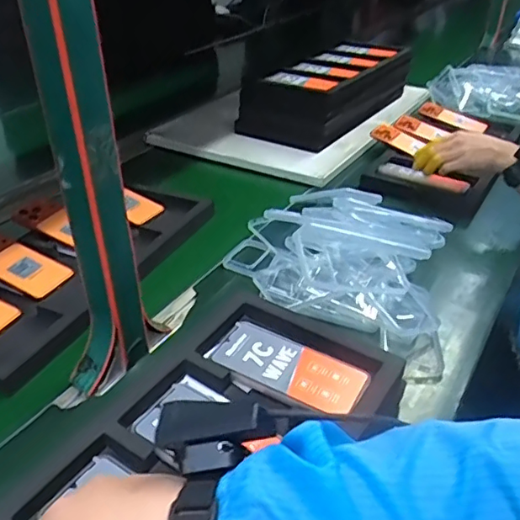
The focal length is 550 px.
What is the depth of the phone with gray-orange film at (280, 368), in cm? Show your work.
Edges: (220, 341), (358, 400)
Actual size ≈ 16.3 cm
Size in pixels = √((358 − 220)² + (400 − 341)²) = 150 px
Distance from the camera = focal length × actual size / size in pixels = 550 × 16.3 / 150 = 59.8 cm
